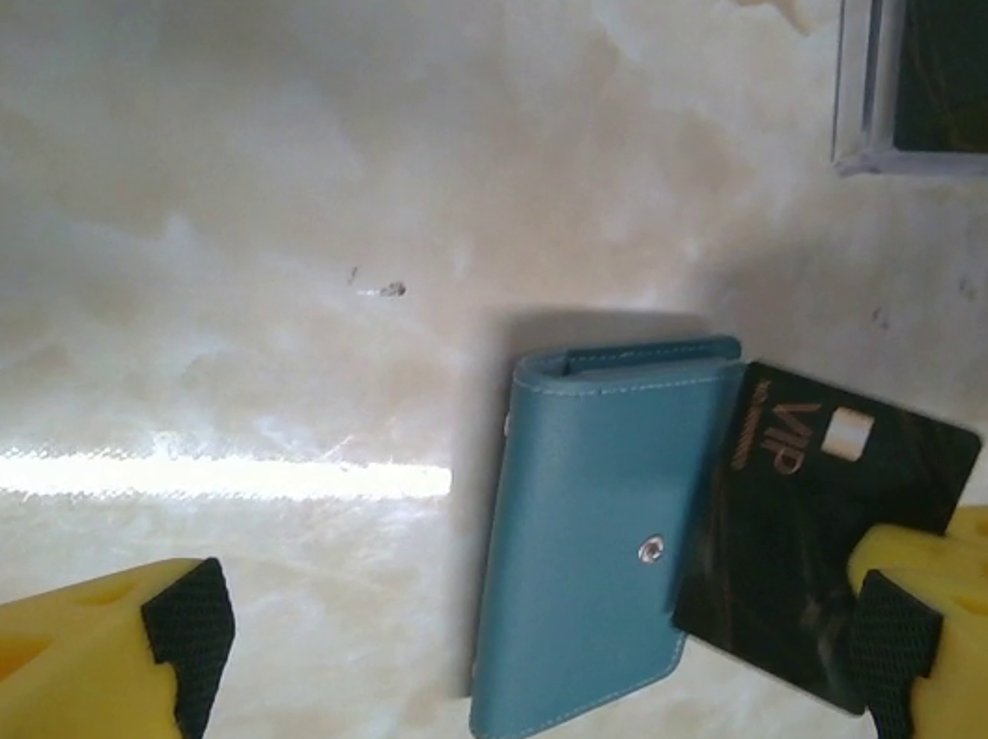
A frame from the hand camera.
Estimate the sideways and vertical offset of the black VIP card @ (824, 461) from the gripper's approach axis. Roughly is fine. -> It's 7cm to the right and 4cm down.
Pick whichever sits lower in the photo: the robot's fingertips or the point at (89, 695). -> In the photo, the point at (89, 695) appears lower than the robot's fingertips.
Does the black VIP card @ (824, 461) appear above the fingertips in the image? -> Yes.
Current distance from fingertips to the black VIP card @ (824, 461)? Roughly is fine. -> That's about 11cm.
